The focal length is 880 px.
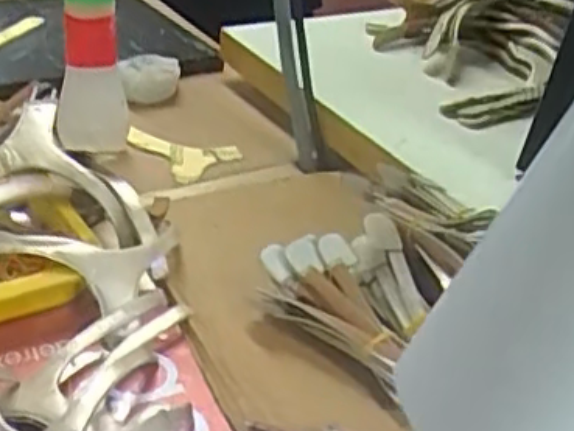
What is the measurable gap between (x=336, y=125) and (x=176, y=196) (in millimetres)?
178

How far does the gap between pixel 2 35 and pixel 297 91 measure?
424mm

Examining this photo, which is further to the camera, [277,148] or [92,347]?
[277,148]

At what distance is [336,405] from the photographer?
0.610 metres

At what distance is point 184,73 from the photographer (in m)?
1.083

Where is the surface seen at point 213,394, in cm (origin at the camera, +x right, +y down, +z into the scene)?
(-5.0, 12.2, 59.7)

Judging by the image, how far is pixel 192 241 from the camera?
0.731m

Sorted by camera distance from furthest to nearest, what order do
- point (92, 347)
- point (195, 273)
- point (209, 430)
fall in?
point (195, 273) > point (92, 347) > point (209, 430)

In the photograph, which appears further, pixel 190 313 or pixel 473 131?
pixel 473 131

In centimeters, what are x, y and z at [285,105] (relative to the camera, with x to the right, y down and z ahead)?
(-0.2, -12.1, 96.5)

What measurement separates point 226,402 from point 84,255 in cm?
16.9

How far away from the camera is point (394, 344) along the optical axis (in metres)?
0.614

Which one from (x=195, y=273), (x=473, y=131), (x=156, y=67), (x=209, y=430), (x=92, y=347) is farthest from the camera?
(x=156, y=67)

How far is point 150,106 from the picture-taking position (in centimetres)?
97.8

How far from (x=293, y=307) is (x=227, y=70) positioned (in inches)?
19.24

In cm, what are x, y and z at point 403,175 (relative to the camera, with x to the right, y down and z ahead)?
(10.0, -3.5, 75.7)

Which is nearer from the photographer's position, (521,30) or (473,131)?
(473,131)

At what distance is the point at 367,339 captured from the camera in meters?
0.621

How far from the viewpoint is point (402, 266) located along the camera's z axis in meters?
0.669

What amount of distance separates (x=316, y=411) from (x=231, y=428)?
2.67 inches

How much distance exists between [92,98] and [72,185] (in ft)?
0.463

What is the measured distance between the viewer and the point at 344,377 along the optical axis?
0.628m

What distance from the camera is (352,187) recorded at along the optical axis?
0.776m
